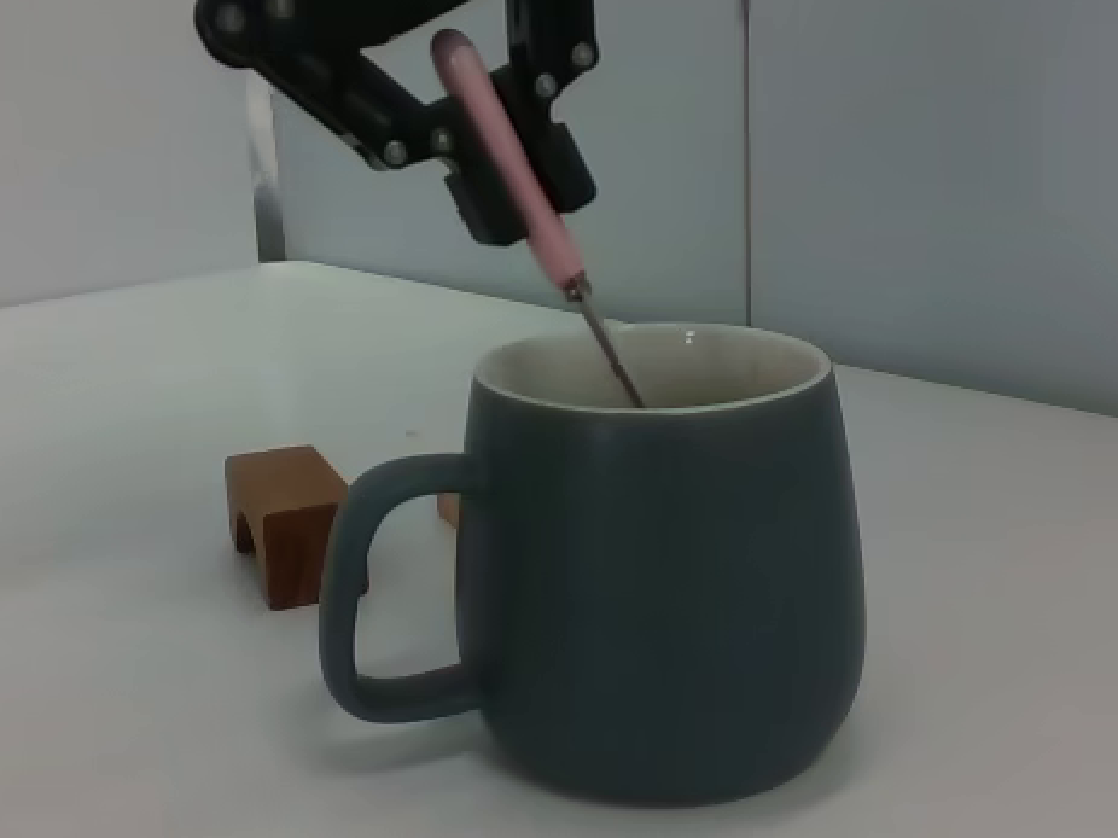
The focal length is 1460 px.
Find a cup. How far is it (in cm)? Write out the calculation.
Location: (665, 604)
Edge pixels: (327, 565), (860, 565)
Size in pixels = 860 − 327 = 533 px
True size ≈ 11.4 cm
Depth = focal length × true size / size in pixels = 1460 × 11.4 / 533 = 31.2 cm
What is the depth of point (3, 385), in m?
0.687
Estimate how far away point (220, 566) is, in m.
0.451
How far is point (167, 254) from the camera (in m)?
0.935
